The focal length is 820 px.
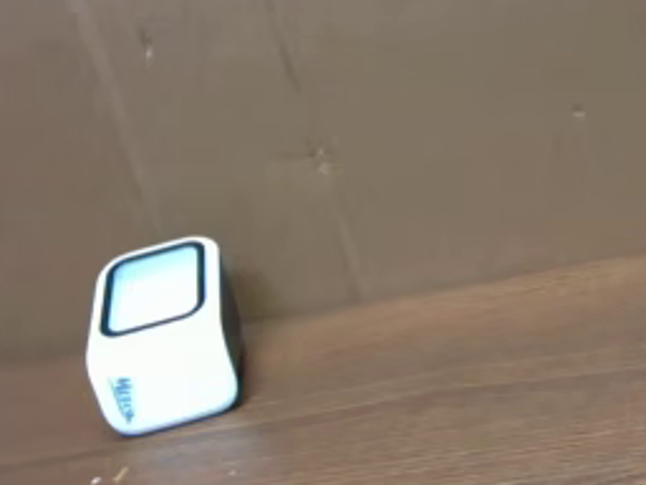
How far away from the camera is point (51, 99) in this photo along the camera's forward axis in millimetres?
658

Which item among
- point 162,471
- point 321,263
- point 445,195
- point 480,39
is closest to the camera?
point 162,471

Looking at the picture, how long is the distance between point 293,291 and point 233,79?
171 mm

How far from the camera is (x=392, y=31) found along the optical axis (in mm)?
576

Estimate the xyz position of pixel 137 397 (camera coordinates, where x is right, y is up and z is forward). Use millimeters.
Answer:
(-116, -100, 545)

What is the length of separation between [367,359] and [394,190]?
0.134m

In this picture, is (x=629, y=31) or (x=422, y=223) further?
(x=422, y=223)

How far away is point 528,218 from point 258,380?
22.9cm

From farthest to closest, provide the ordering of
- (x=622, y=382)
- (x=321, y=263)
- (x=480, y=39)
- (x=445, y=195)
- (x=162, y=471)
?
(x=321, y=263)
(x=445, y=195)
(x=480, y=39)
(x=162, y=471)
(x=622, y=382)

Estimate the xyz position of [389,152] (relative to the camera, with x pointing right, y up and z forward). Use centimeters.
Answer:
(5.1, 6.5, 60.9)

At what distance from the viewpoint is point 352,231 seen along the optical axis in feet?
2.098

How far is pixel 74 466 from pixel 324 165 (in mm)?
268

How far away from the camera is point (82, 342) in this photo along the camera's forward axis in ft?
2.431

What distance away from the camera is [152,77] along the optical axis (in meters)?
0.631

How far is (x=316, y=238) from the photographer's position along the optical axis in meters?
0.650

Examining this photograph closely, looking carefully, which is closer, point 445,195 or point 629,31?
point 629,31

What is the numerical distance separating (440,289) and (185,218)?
20.7cm

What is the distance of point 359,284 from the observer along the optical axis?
655 millimetres

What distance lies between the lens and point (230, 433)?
52.6 cm

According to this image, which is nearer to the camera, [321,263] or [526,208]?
[526,208]

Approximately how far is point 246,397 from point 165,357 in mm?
63

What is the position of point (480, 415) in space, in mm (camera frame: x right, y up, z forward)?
(91, -99, 457)

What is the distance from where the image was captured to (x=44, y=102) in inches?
26.02
